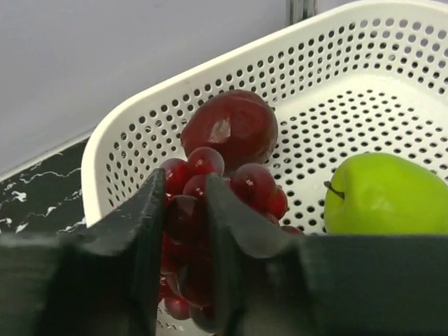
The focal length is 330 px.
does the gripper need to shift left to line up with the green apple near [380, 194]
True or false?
false
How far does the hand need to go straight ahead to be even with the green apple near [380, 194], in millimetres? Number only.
26
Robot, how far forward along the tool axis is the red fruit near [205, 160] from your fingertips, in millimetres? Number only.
9
